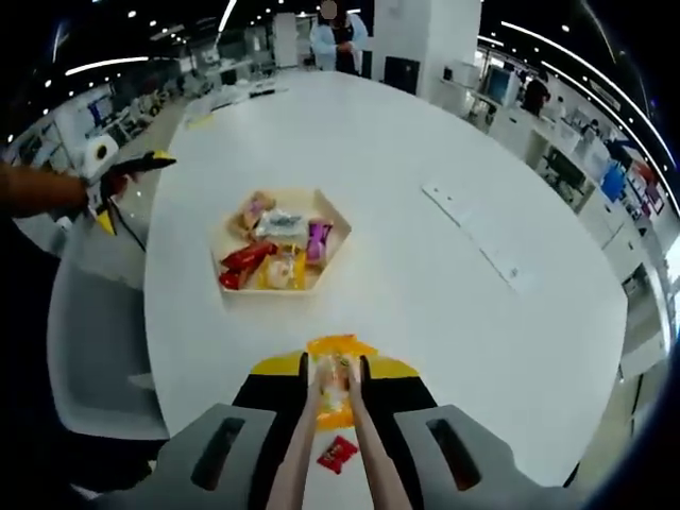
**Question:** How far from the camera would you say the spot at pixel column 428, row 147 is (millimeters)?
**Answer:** 558mm.

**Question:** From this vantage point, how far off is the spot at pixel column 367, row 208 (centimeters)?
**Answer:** 39.7cm.

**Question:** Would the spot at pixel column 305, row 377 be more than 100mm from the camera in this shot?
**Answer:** No.

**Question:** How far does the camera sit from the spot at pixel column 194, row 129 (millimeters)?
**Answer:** 709mm.

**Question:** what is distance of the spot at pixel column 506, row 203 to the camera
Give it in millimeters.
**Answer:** 429mm.

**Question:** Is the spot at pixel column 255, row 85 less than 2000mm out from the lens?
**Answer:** Yes.

